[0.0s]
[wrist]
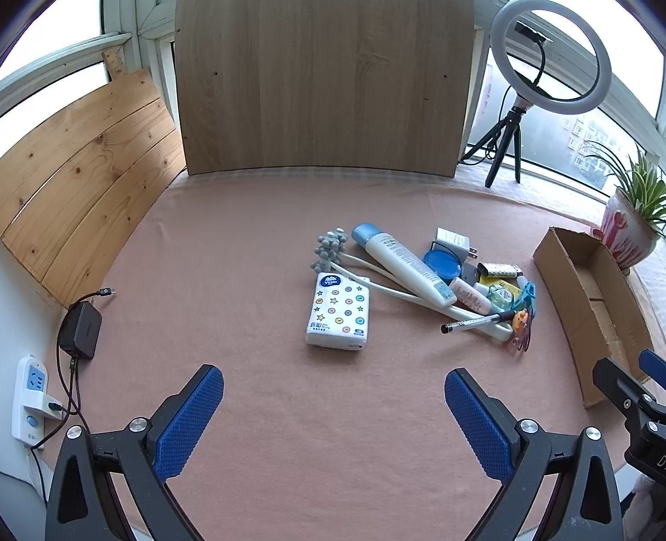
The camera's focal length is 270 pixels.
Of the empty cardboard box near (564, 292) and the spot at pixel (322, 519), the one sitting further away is the empty cardboard box near (564, 292).
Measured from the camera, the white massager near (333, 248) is 28.3 cm away.
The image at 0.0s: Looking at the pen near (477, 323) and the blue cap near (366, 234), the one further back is the blue cap.
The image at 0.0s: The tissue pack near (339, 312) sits 24.4 cm from the camera.
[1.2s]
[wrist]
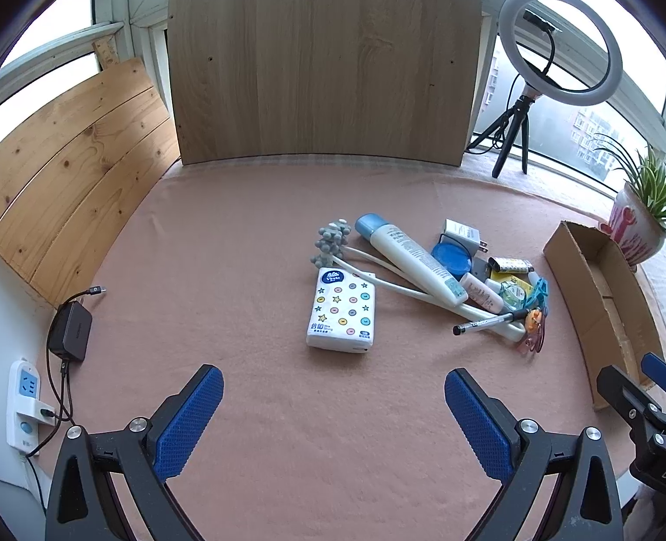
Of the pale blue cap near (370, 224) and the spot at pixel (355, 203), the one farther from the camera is the spot at pixel (355, 203).
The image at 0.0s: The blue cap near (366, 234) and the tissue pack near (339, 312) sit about 11.2 cm from each other.
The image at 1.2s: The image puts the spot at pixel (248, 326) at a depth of 24.3 cm.
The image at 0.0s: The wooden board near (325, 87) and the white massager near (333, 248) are 31.8 cm apart.
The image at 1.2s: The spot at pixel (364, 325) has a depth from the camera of 21.7 cm.
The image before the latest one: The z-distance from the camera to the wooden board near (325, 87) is 39.2 cm.
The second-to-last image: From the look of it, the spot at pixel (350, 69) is 37.0 cm from the camera.
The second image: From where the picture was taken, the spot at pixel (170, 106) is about 43.5 cm away.
